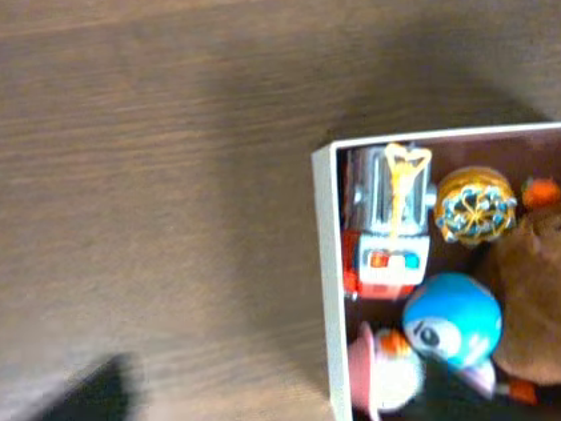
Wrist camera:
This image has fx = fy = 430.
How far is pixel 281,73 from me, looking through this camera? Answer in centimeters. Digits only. 31.4
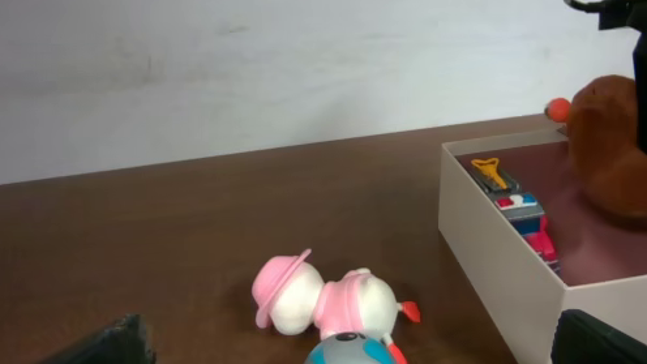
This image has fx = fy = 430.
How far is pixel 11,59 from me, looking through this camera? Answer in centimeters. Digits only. 54.7
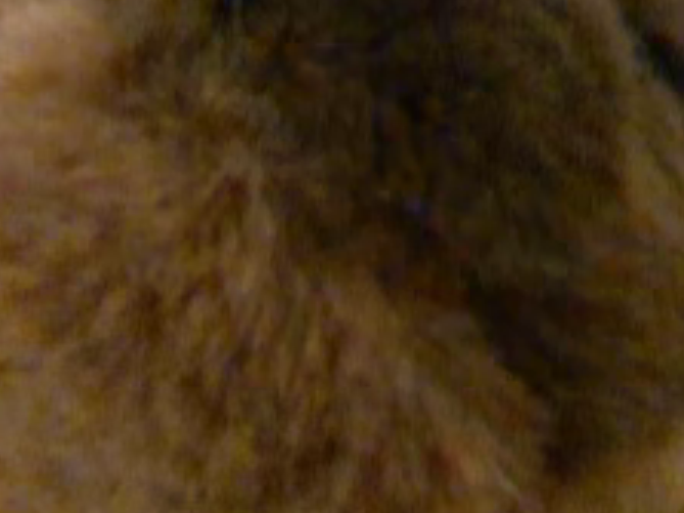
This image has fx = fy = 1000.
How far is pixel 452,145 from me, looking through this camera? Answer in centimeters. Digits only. 6.5
